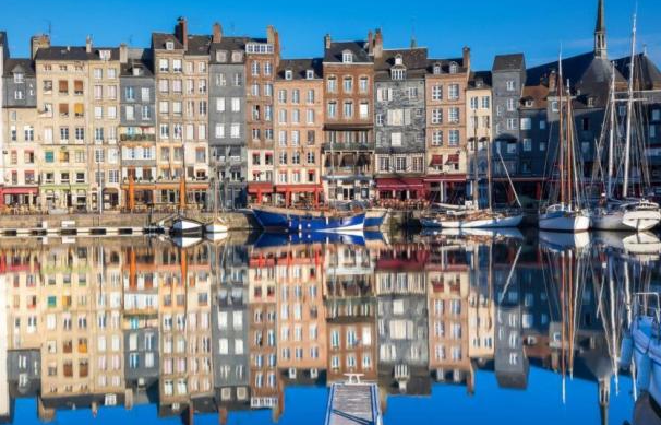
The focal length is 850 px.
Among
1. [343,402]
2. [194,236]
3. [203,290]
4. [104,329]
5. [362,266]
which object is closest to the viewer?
[343,402]

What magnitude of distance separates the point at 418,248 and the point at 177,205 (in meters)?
28.5

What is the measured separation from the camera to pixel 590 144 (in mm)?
74079

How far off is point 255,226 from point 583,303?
45.0 metres

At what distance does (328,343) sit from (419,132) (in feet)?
190

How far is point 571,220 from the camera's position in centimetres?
5669

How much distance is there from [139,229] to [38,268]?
1013 inches

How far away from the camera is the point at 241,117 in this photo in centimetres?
7527

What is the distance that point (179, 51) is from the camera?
7444 cm

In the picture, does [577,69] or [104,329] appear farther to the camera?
[577,69]

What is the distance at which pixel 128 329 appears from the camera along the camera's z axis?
75.3 feet

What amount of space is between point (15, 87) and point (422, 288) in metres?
53.7

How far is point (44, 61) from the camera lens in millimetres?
72796

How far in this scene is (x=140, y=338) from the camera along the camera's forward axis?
21.7 metres

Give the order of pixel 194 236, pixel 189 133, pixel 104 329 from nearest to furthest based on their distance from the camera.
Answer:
pixel 104 329, pixel 194 236, pixel 189 133

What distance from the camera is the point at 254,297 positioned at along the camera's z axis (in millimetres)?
28555

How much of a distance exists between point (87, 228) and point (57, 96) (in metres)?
15.4

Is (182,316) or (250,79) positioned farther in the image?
(250,79)

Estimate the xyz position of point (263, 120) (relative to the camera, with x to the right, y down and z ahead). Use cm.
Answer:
(-597, -815, 7582)

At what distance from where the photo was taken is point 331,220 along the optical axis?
65.2 m

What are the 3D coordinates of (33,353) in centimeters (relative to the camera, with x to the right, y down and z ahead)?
(-723, 342, 2057)

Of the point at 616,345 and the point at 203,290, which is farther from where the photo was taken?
the point at 203,290

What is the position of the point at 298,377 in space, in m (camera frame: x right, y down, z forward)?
(-0.66, 3.38, 17.47)
